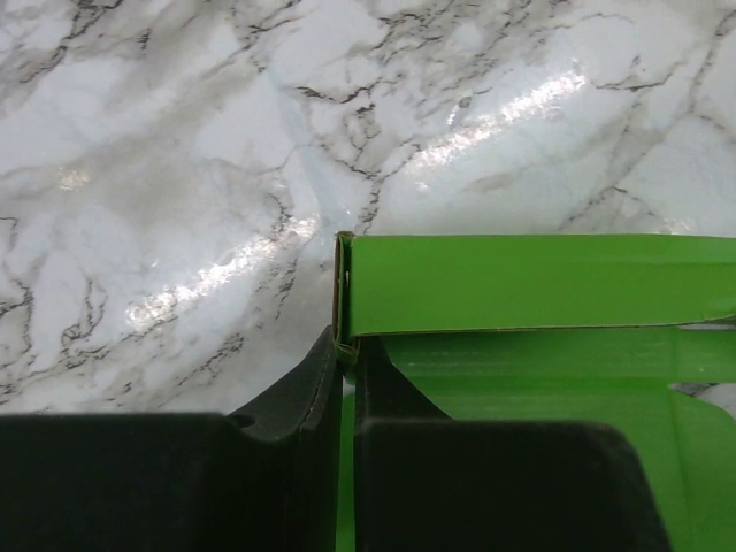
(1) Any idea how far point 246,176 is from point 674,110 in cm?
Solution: 16.4
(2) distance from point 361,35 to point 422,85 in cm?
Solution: 2.9
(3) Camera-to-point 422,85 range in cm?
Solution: 16.7
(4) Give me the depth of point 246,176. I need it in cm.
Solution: 16.8
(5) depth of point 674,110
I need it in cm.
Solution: 16.9
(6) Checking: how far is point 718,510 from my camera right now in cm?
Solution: 16.1
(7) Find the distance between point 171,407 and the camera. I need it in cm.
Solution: 17.4
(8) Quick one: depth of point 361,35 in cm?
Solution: 16.6
